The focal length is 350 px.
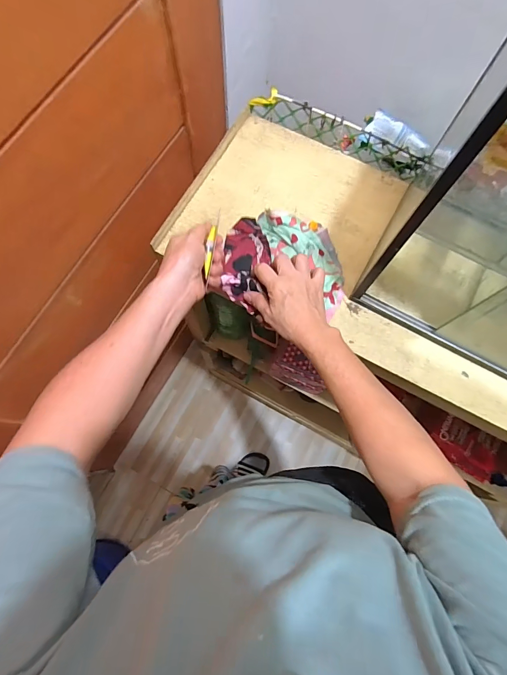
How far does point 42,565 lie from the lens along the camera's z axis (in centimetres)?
22.0

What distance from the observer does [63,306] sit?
0.610 metres

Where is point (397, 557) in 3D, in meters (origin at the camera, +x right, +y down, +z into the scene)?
(0.110, 0.169, 0.261)

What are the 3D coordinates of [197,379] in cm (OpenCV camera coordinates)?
(-21.4, 16.7, 133.9)

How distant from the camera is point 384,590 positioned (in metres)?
0.234

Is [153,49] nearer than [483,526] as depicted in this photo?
No

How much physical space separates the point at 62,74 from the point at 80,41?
0.044 meters

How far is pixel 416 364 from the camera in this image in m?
0.486

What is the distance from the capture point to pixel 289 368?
758 mm

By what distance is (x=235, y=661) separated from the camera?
0.189 m

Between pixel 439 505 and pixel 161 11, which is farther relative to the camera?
pixel 161 11

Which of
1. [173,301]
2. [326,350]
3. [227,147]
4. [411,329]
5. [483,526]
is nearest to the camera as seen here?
[483,526]

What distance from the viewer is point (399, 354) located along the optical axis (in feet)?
1.606

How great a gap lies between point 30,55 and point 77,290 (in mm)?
327

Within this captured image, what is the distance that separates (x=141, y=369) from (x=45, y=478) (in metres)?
0.132

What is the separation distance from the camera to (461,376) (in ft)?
1.583

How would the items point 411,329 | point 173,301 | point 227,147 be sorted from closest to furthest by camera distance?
point 173,301 → point 411,329 → point 227,147

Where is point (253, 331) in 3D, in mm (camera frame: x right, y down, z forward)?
(-1, -10, 819)

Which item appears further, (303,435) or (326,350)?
(303,435)

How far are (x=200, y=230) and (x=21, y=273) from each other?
278 millimetres

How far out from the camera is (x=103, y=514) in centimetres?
112.5

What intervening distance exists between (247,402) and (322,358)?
3.101 ft

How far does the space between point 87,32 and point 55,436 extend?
0.457m
